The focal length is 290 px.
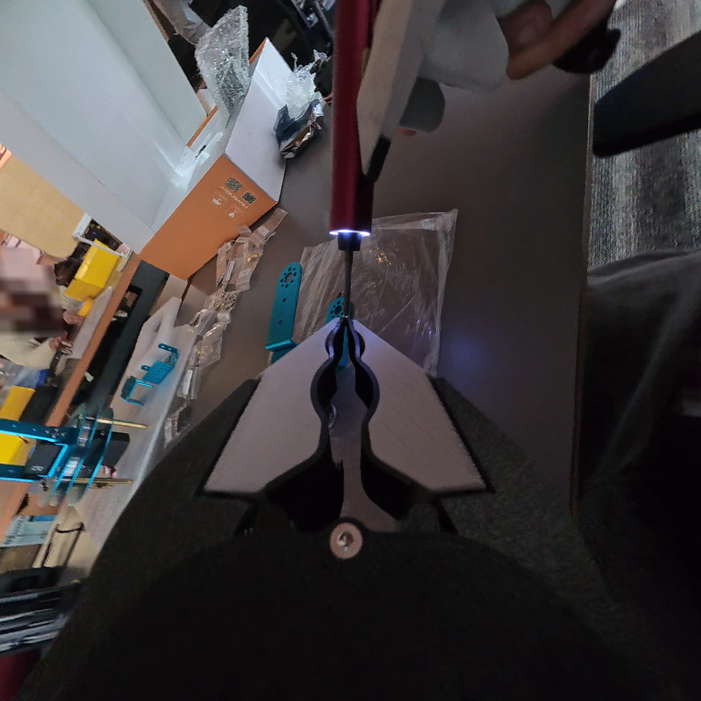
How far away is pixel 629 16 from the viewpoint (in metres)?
1.052

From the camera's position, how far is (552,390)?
0.445 ft

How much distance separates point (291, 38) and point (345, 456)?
7.819 ft

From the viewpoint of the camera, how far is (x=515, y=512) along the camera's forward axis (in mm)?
60

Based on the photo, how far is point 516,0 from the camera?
135 millimetres

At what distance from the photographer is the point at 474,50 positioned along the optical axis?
11.8 cm

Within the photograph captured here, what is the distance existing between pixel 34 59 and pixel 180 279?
1.020 feet

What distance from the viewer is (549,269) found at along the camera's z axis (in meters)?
0.156

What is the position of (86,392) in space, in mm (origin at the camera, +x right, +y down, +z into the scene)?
(-999, 158, 1113)

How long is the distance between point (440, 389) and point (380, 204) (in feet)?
0.753

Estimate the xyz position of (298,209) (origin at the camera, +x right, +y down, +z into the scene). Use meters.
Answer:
(-0.066, -0.181, 0.376)

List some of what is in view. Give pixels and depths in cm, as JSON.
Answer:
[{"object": "orange-and-white box", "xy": [227, 197], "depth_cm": 40.9}, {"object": "small screw", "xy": [346, 316], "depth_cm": 13.8}]

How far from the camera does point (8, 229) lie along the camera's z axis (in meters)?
0.918

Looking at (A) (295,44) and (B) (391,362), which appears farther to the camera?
(A) (295,44)

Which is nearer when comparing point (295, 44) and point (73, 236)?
point (73, 236)

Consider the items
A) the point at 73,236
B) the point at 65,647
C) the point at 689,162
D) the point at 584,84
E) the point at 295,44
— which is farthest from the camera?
the point at 295,44

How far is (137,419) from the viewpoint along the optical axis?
44.9cm
